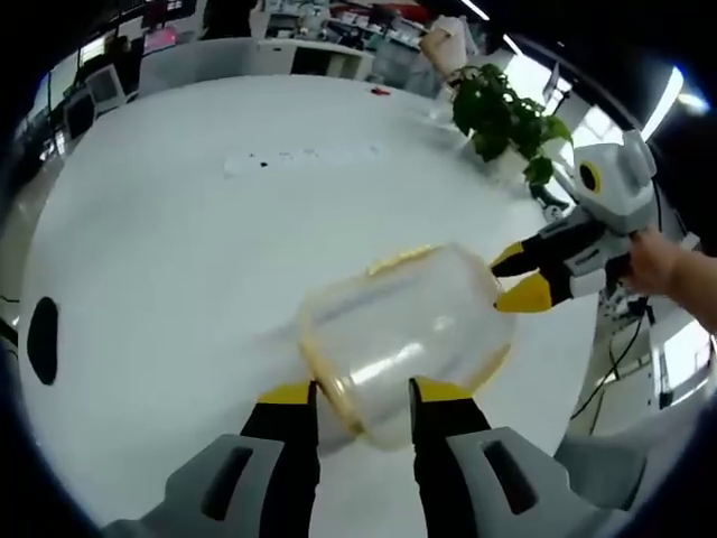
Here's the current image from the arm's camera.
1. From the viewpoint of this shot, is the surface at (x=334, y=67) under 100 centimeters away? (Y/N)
N
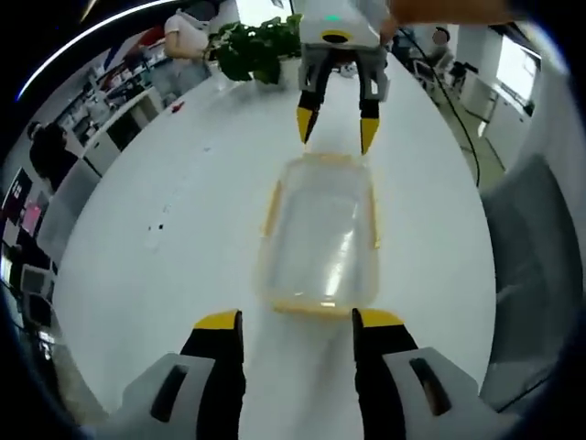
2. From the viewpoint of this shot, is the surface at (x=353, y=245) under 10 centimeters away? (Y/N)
N
